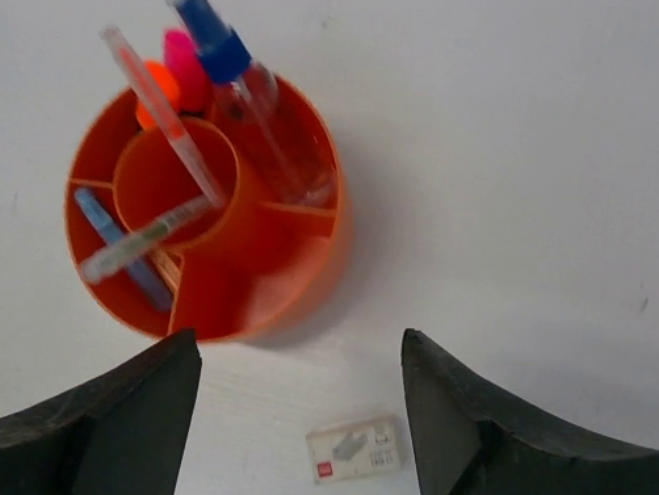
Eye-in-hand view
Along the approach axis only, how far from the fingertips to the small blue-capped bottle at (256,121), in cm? Roughly 13.9 cm.
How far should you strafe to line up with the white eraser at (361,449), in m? Right by 0.031 m.
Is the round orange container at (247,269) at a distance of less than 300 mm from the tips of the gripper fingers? Yes.
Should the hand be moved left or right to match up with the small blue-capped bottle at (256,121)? Left.
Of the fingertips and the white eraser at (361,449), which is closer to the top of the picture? The fingertips.
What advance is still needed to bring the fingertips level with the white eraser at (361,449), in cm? Roughly 3.6 cm.
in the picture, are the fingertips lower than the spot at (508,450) No.
